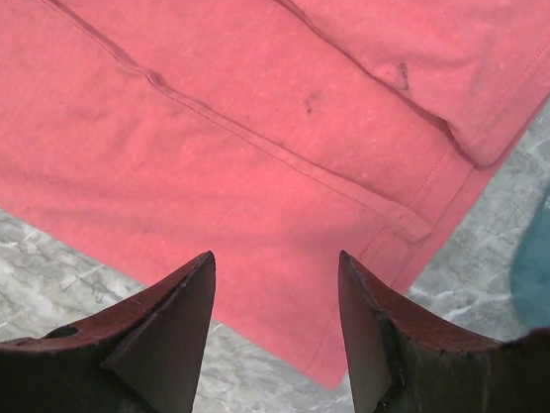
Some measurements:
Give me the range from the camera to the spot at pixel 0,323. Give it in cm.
Roughly 24 centimeters

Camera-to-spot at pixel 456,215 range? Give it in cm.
Roughly 24 centimeters

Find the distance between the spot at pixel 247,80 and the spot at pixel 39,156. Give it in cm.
Roughly 12 centimeters

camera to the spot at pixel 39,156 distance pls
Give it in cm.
Roughly 22 centimeters

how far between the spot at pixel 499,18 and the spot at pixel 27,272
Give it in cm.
Roughly 31 centimeters

